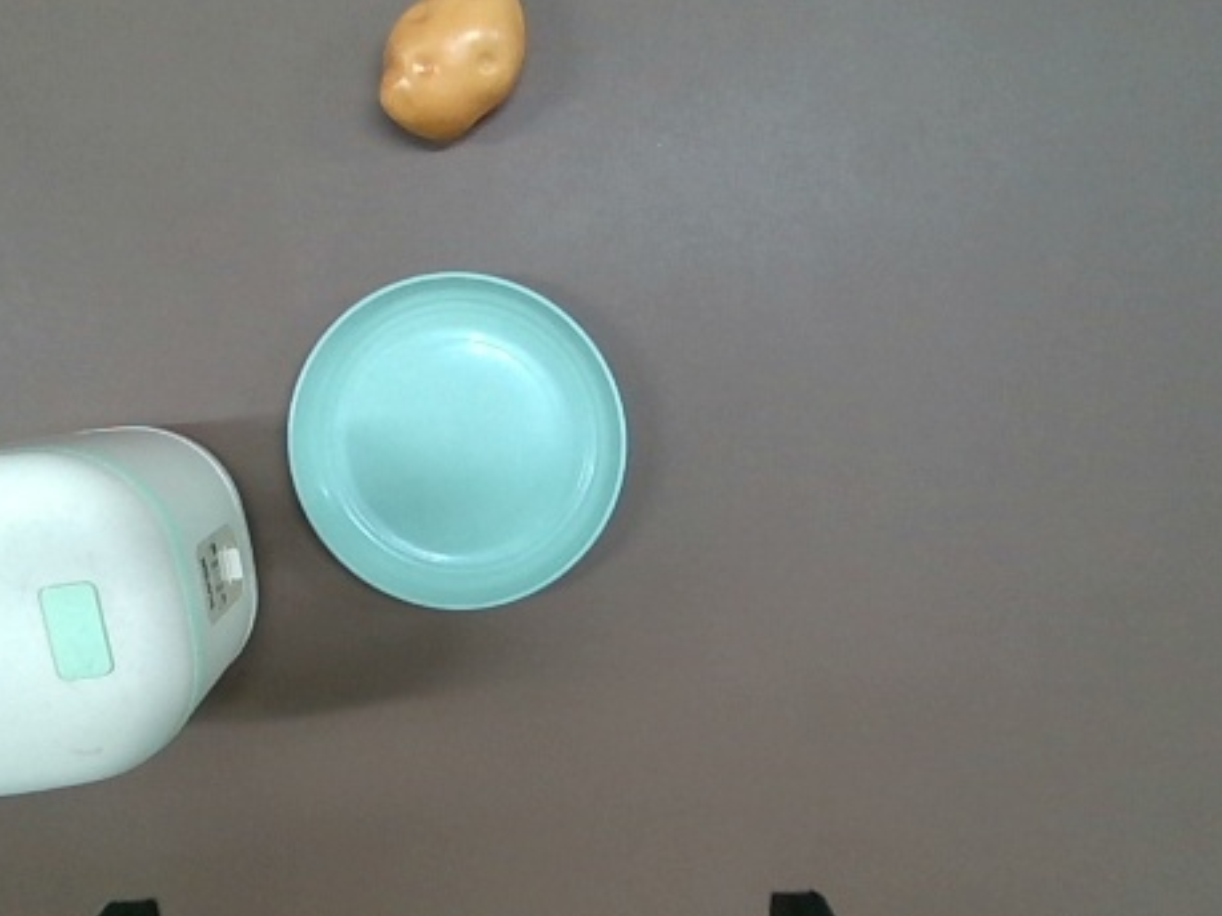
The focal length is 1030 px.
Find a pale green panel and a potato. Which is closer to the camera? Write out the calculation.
Pale green panel: pixel (73, 629), depth ≈ 46.0 cm
Potato: pixel (453, 51), depth ≈ 53.4 cm
Comparison: 46.0 < 53.4
Closer: pale green panel
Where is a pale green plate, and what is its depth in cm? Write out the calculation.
Location: (456, 443)
Opposite edges: (457, 272), (457, 611)
Span in pixels = 611 - 272 = 339 px
True span ≈ 20.0 cm
Distance from the camera = focal length * true span / span in pixels = 1030 * 20.0 / 339 = 60.8 cm
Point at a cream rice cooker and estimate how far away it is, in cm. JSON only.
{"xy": [1, 613], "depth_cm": 45.8}
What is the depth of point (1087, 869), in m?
0.68
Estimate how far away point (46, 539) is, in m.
0.45
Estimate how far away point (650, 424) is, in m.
0.62
